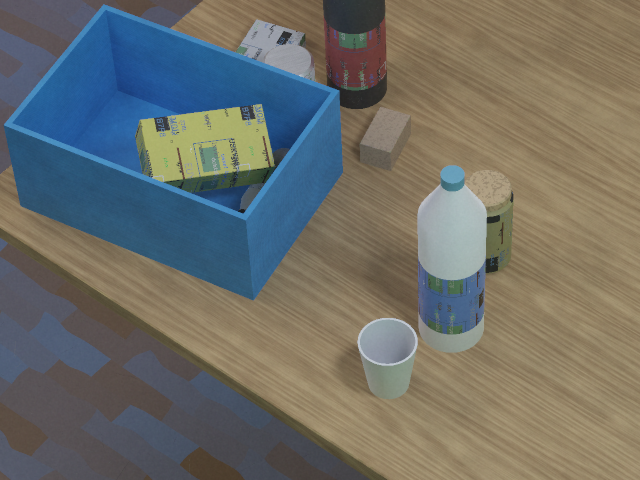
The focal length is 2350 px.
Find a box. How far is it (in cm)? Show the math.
Location: (385, 138)
Endpoints: (371, 165), (399, 112)
Apparent size = sqrt((399 - 371)^2 + (165 - 112)^2) = 60 px
True size ≈ 8.7 cm
Distance from the camera = focal length * true size / apparent size = 2350 * 8.7 / 60 = 340.8 cm
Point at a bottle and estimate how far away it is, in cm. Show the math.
Location: (451, 264)
Endpoints: (418, 259), (485, 259)
Apparent size = 485 - 418 = 67 px
True size ≈ 8.6 cm
Distance from the camera = focal length * true size / apparent size = 2350 * 8.6 / 67 = 301.6 cm
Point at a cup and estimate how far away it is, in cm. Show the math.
Location: (388, 356)
Endpoints: (388, 318), (388, 398)
Apparent size = 398 - 318 = 80 px
True size ≈ 10.6 cm
Distance from the camera = focal length * true size / apparent size = 2350 * 10.6 / 80 = 311.4 cm
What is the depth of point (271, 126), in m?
3.34
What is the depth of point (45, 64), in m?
4.47
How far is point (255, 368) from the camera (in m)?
3.13
